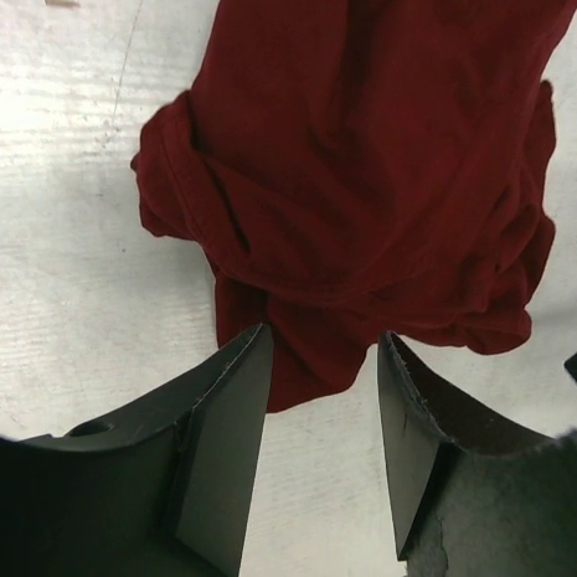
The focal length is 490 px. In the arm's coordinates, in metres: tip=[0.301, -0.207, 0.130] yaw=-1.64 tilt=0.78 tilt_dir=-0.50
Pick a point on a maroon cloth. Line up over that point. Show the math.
Maroon cloth: at (350, 158)
Spot straight below the gripper: (255, 285)
Error right in the image: about 0.026 m
Error up in the image: about 0.057 m
Image right, in the arm's axes = (cos(yaw), sin(yaw)) = (cos(-1.64), sin(-1.64)) = (-0.069, -0.998)
Image up, in the arm's axes = (-sin(yaw), cos(yaw)) = (0.998, -0.069)
Move = error right * image right + error up * image up = 0.026 * (-0.069, -0.998) + 0.057 * (0.998, -0.069) = (0.055, -0.030) m
Target = tip + move = (0.301, -0.207) + (0.055, -0.030) = (0.356, -0.237) m
Length of the move = sqrt(0.055^2 + (-0.030)^2) = 0.063 m
Lined up before the move (within 0.02 m)? 0.063 >= 0.02, so no
